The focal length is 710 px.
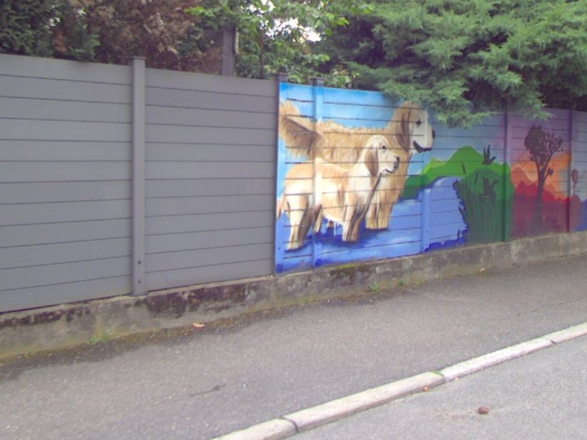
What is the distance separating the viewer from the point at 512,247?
9.57 meters

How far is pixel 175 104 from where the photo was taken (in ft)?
19.6

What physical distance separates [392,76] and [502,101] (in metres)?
1.41

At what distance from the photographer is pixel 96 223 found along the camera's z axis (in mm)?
5551

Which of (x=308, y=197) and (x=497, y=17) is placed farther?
(x=497, y=17)

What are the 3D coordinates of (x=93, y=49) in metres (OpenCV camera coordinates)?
(-1.69, -1.38, 5.84)

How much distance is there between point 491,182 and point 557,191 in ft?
5.59

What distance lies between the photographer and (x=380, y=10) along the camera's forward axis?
8.07 metres

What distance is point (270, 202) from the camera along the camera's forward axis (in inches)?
267

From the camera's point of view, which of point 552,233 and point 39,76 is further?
point 552,233

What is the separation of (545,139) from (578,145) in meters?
1.03

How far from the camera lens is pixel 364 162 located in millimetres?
7685

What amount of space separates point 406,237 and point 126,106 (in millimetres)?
3864

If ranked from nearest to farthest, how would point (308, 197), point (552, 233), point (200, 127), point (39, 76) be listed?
point (39, 76) < point (200, 127) < point (308, 197) < point (552, 233)

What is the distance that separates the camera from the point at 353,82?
834 centimetres

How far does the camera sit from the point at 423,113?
826 centimetres

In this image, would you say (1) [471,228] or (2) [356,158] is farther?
(1) [471,228]

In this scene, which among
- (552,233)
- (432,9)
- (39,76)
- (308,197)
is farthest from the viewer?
(552,233)

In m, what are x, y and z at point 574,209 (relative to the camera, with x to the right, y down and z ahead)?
(4.22, -0.17, 10.86)

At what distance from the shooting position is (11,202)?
5091 mm

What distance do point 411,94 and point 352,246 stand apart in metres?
1.73

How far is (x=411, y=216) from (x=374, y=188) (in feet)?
2.35

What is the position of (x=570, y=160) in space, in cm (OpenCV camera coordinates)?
(416, -87, 1075)
